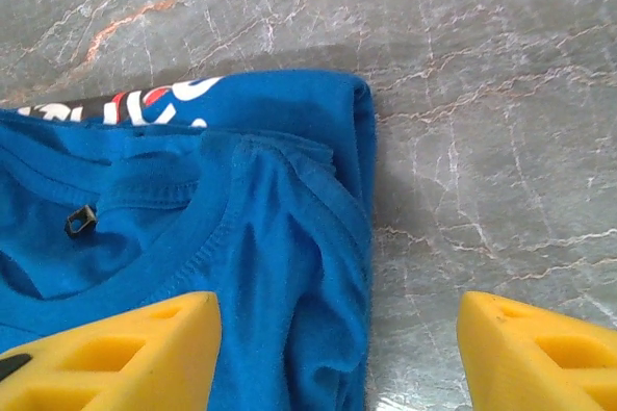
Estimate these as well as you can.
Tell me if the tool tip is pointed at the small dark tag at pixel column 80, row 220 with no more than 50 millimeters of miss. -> no
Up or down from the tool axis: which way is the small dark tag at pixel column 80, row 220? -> down
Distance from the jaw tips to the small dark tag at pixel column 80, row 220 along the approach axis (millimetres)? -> 87
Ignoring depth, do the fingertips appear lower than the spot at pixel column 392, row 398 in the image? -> no
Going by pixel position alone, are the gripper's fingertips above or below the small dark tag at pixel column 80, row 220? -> below
